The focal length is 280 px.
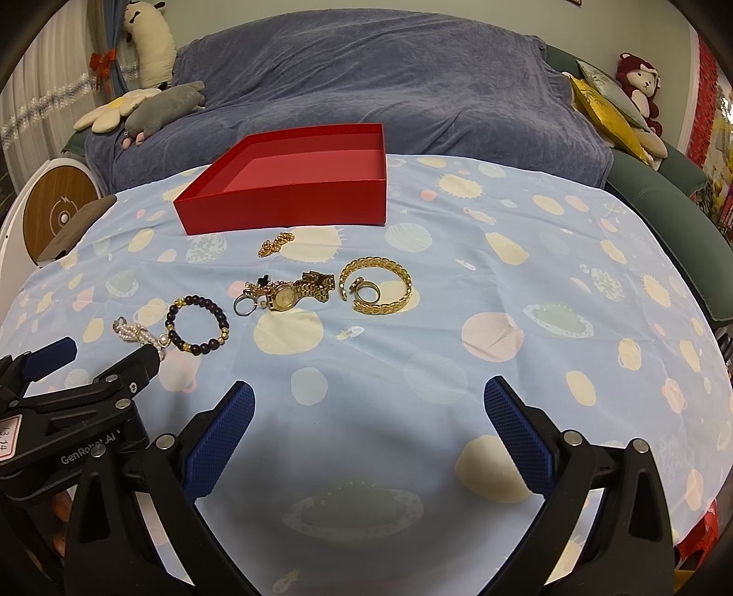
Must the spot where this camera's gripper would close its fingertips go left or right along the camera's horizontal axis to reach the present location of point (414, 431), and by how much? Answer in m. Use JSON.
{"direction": "right", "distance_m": 0.027}

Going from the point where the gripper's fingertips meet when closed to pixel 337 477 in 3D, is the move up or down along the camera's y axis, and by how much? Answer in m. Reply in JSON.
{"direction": "down", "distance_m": 0.061}

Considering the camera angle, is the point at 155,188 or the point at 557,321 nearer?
the point at 557,321

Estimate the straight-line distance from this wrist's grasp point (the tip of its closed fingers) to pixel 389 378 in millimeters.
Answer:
47

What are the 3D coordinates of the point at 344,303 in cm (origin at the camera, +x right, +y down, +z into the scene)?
(-1.7, 0.4, 21.6)

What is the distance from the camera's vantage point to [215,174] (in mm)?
330

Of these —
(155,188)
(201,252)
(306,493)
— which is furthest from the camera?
(155,188)

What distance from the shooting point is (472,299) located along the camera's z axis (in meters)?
0.22

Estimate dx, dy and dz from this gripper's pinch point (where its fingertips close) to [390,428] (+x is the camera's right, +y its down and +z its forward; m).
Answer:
(0.013, 0.039, 0.021)

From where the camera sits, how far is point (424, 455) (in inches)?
5.47

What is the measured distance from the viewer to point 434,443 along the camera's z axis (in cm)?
14.3

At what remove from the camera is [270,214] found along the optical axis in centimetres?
26.9

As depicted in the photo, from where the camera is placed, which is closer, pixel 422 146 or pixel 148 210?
pixel 148 210

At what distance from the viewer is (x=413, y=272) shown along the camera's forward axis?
0.783 ft

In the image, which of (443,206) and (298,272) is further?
(443,206)

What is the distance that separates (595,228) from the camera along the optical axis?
30.2cm

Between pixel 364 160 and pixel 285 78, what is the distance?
971 mm

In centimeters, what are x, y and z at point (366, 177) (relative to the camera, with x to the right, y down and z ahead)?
(0.0, -16.3, 35.7)

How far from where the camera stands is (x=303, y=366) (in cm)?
17.7

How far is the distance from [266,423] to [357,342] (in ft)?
0.27

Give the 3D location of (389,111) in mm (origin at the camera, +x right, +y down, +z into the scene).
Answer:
(70, -571, 727)

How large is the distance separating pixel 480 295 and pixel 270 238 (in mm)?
208

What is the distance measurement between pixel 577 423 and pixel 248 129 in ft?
3.36

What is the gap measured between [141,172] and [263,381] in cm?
116.2

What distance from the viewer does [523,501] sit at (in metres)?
0.11

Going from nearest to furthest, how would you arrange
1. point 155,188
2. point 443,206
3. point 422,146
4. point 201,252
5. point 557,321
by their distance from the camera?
point 557,321 < point 201,252 < point 443,206 < point 155,188 < point 422,146

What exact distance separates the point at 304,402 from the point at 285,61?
1358 mm
